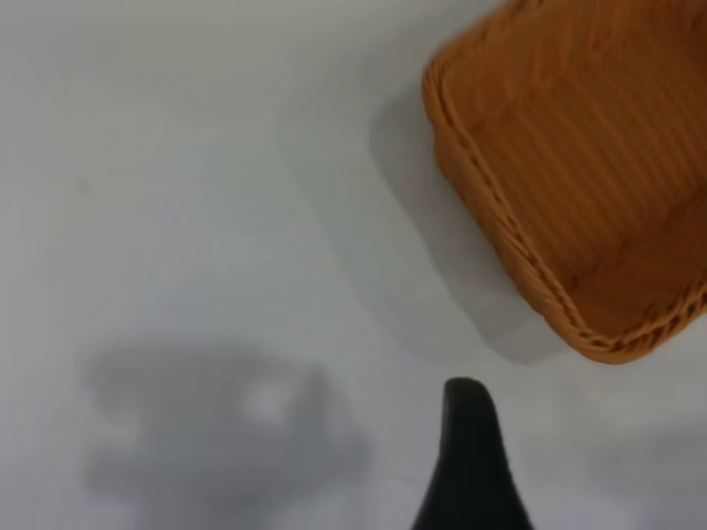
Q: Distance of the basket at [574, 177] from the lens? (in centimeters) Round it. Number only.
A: 45
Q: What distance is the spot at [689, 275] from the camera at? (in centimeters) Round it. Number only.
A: 39
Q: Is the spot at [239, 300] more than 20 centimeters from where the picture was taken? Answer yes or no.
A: Yes.
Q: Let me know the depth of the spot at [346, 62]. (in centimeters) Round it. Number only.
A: 44
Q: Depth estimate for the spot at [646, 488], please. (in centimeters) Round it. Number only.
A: 45
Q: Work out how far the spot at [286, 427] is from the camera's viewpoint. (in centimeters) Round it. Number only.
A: 41
